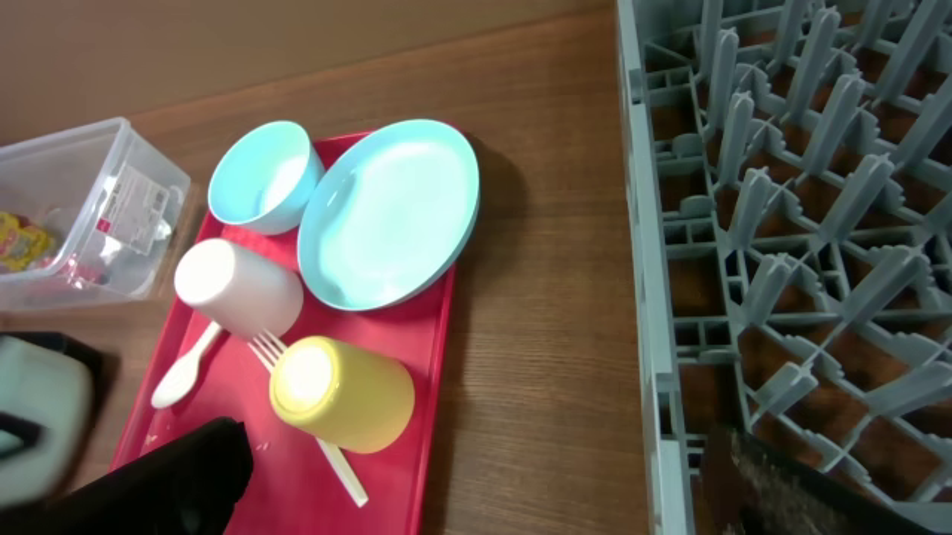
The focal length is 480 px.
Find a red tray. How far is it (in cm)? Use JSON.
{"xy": [295, 503], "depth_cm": 35.5}
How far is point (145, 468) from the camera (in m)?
0.07
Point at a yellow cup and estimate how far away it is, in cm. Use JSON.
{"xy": [342, 387], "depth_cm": 29.3}
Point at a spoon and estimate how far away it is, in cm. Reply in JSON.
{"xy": [176, 384], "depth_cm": 43.7}
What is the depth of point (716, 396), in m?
0.29
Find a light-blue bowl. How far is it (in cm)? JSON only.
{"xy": [269, 171], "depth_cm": 50.7}
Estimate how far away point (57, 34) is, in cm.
58.0
